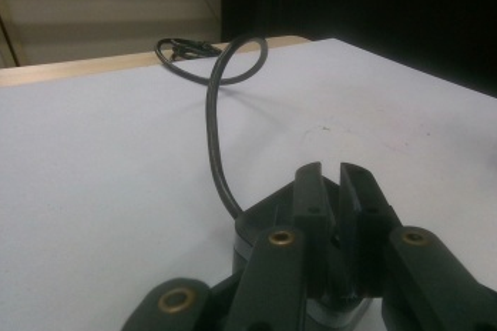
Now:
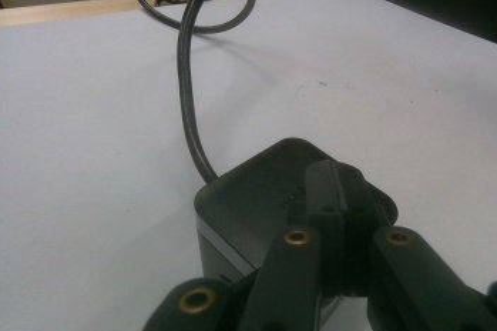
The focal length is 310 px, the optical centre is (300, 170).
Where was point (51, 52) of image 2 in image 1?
[84, 102]
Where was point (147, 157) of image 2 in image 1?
[173, 194]
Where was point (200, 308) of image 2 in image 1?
on the gripper
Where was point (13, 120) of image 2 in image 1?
[53, 162]
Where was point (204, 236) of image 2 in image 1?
[242, 257]
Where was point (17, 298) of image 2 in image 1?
[64, 321]
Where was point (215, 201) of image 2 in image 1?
[253, 227]
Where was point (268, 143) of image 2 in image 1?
[281, 182]
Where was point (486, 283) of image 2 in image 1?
hidden
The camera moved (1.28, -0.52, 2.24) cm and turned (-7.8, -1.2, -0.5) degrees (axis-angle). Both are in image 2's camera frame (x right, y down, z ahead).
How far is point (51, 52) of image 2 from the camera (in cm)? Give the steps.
Match in image 1: (84, 102)
Lens distortion: small
With the camera's turn undone = (84, 102) rotated by (7.8, 1.2, 0.5) degrees = (86, 56)
Shift in x = 86 − 51 = 35 px
Pixels from centre = 86 − 300 = -214 px
Depth = (focal length × move right − pixels from centre × move ahead) / shift = (310 × 1.28 − (-214) × 2.24) / 35 = (396.8 − (-479.36)) / 35 = 876.16 / 35 = 25.0 cm
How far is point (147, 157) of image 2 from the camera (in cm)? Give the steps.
Match in image 1: (173, 194)
Lens distortion: small
With the camera's turn undone = (173, 194) rotated by (7.8, 1.2, 0.5) degrees = (181, 151)
Shift in x = 181 − 147 = 34 px
Pixels from centre = 181 − 300 = -119 px
Depth = (focal length × move right − pixels from centre × move ahead) / shift = (310 × 1.28 − (-119) × 2.24) / 34 = (396.8 − (-266.56)) / 34 = 663.36 / 34 = 19.5 cm
